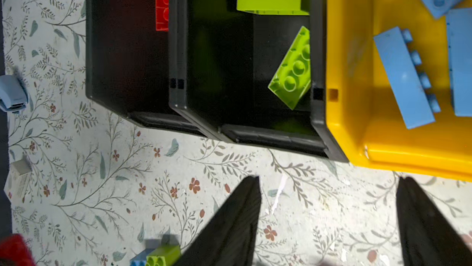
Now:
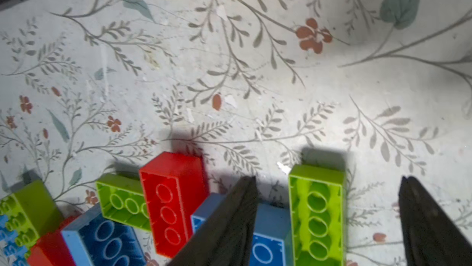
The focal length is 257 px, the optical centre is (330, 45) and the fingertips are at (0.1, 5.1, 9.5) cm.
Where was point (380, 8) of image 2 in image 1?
out of view
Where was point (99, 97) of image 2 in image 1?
[265, 208]
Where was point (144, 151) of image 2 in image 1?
[289, 264]
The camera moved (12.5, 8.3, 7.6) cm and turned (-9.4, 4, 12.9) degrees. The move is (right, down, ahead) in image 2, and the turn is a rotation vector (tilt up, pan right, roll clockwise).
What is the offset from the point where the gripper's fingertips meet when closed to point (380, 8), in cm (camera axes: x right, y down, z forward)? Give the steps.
Match in image 1: out of view, so can't triangulate
Depth: about 12.7 cm
Right of the camera = (x - centre x) * depth / focal length = (380 - 330) * 12.7 / 257 = 2.5 cm
Down from the camera = (y - centre y) * depth / focal length = (8 - 45) * 12.7 / 257 = -1.8 cm
Offset = (right, down, depth) - fingertips = (2.5, -1.8, 12.7) - (0.1, 5.1, 9.5) = (2.4, -6.9, 3.2) cm
If I closed now, would that point be between the fingertips? no
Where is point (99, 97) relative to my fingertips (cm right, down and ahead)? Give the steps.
Match in image 1: (265, 208)
Lens distortion: small
With the camera's turn undone = (265, 208) rotated by (9.4, -4, -12.9) degrees = (283, 167)
Disparity in x = 283 - 99 = 184 px
Pixels from centre = 283 - 330 = -47 px
Depth = (focal length * move right - pixels from centre * move ahead) / disparity = (257 * 12.5 - (-47) * 7.6) / 184 = (3212.5 - (-357.2)) / 184 = 3569.7 / 184 = 19.4 cm
Right of the camera: about -17.5 cm
Down from the camera: about 3.7 cm
Offset = (right, down, depth) - fingertips = (-17.5, 3.7, 19.4) - (0.1, 5.1, 9.5) = (-17.6, -1.4, 9.9) cm
If I closed now, would that point be between the fingertips? no
